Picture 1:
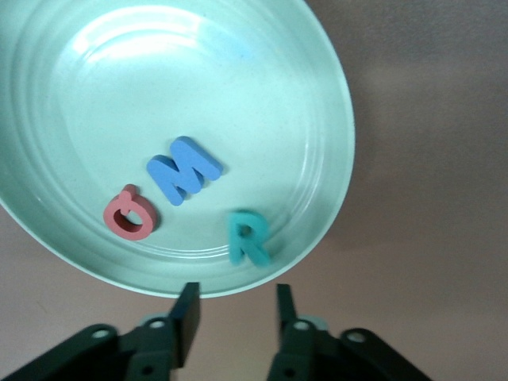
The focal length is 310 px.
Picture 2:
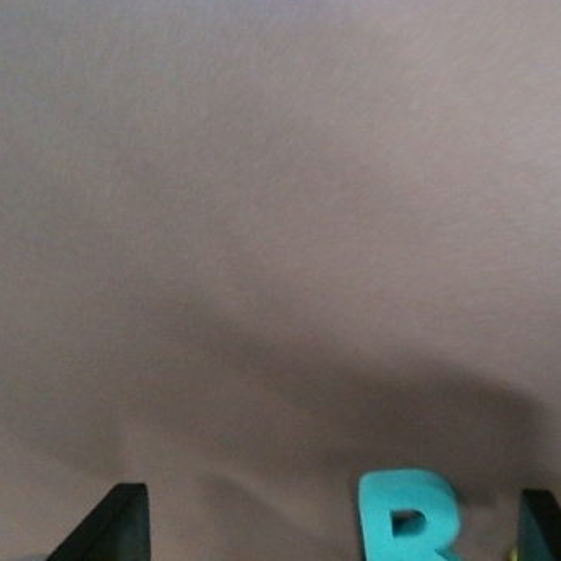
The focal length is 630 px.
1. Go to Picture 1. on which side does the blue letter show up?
left
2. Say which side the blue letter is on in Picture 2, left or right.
right
